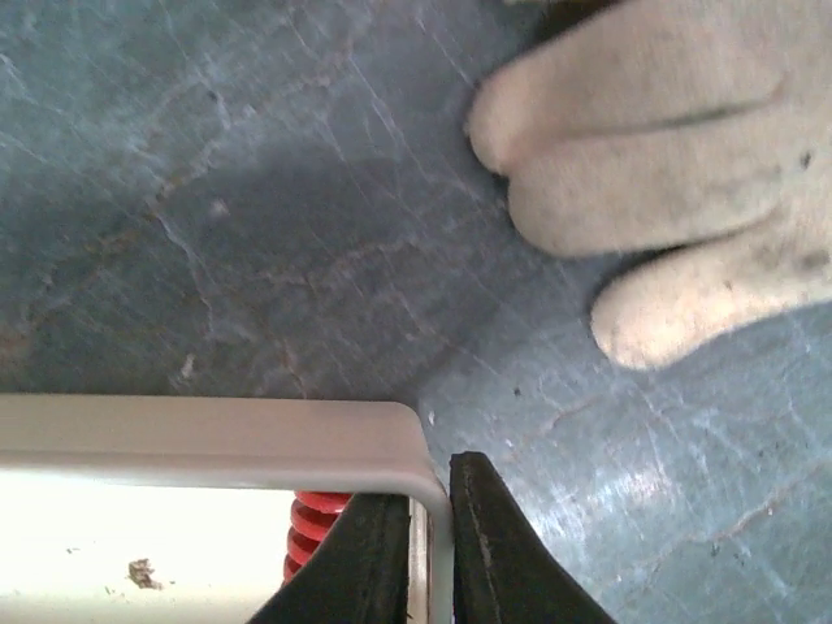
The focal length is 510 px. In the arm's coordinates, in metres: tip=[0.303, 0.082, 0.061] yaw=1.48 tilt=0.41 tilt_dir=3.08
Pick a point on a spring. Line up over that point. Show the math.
Spring: pixel (312, 519)
Where the gripper would land: (410, 492)
Gap right in the picture ≈ -0.025 m
Gap up in the picture ≈ -0.016 m
Picture right, in the arm's axes = (cos(yaw), sin(yaw)) = (cos(1.48), sin(1.48)) = (0.091, 0.996)
Picture up, in the arm's axes = (-sin(yaw), cos(yaw)) = (-0.996, 0.091)
Move = gap right × picture right + gap up × picture up = -0.025 × (0.091, 0.996) + (-0.016) × (-0.996, 0.091) = (0.014, -0.026) m
Goal = tip + move = (0.303, 0.082) + (0.014, -0.026) = (0.317, 0.056) m
Length of the move = √(0.014² + (-0.026)²) = 0.030 m
Lined up before the move (within 0.02 m)? 0.030 ≥ 0.02, so no
